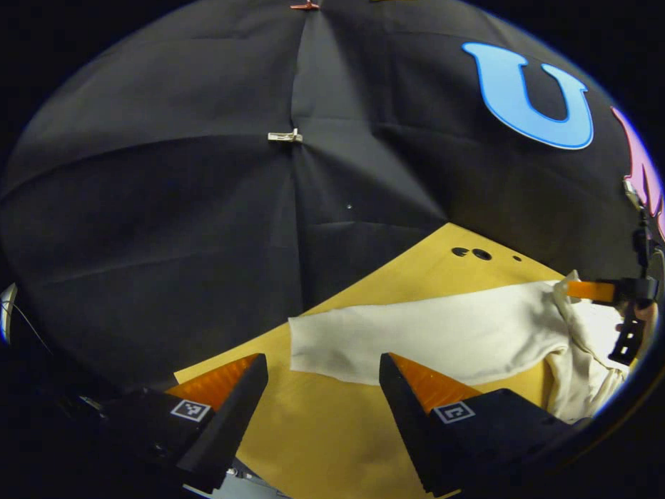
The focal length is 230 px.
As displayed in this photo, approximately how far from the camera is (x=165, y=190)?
41.7 centimetres

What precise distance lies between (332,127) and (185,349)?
0.880m

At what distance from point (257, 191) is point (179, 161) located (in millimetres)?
226

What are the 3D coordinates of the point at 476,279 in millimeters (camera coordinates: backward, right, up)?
(-382, 283, -64)

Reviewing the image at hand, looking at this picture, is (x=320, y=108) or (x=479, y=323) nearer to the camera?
(x=479, y=323)

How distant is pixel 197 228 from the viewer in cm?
49.7

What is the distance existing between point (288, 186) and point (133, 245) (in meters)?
0.454

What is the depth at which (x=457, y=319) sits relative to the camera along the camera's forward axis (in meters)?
0.281

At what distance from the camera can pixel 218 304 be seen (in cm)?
57.9

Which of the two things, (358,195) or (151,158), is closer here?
(151,158)

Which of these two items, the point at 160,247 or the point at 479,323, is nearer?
the point at 479,323

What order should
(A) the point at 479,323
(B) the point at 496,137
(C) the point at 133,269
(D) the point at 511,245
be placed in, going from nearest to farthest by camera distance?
(A) the point at 479,323, (B) the point at 496,137, (C) the point at 133,269, (D) the point at 511,245

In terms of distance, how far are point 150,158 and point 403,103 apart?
640 mm

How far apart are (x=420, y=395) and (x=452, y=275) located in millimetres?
358

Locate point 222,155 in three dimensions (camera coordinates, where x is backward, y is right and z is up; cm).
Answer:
(-46.6, -26.4, 26.3)

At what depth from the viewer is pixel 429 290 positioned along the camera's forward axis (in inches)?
13.86

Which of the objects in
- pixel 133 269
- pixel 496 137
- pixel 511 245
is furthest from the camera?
pixel 511 245

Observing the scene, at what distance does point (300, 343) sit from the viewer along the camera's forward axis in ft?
0.777

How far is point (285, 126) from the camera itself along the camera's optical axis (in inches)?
20.72

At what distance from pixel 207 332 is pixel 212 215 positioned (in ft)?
1.297

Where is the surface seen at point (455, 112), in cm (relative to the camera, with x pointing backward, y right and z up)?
(-38.9, 29.3, 37.2)

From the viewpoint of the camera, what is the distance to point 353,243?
0.703 metres

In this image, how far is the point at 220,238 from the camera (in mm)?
539
